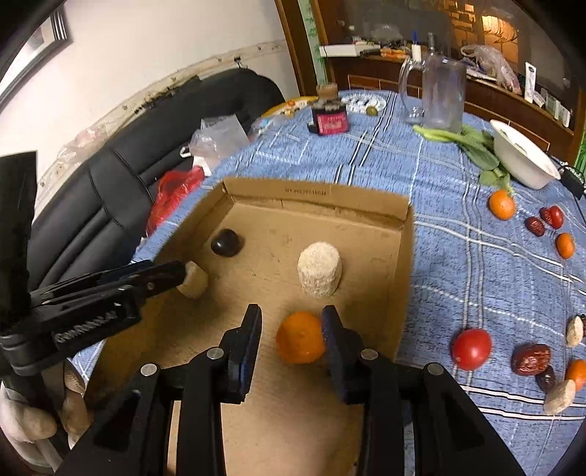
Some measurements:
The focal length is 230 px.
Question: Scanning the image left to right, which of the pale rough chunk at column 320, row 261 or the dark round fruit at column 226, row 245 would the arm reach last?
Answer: The pale rough chunk

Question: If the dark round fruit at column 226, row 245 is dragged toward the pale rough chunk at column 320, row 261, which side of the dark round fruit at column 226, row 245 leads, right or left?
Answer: Right

